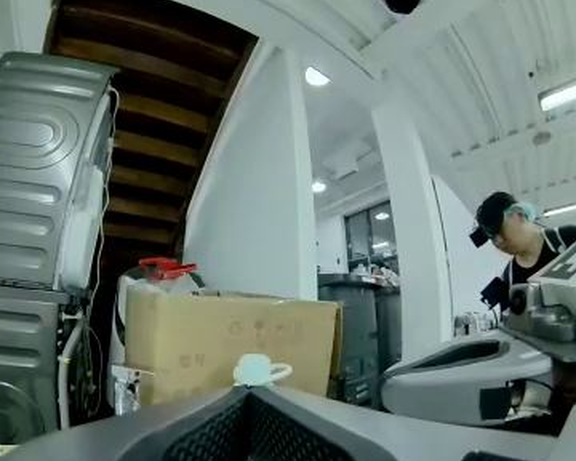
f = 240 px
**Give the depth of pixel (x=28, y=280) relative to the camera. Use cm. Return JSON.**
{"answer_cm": 39.5}

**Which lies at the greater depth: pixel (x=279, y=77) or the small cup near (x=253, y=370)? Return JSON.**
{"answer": "pixel (x=279, y=77)"}

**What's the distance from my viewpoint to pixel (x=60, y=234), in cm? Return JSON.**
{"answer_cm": 48.6}

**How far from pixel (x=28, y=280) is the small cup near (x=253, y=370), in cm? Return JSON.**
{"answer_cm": 62.5}

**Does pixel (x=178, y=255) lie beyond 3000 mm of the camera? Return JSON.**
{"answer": false}

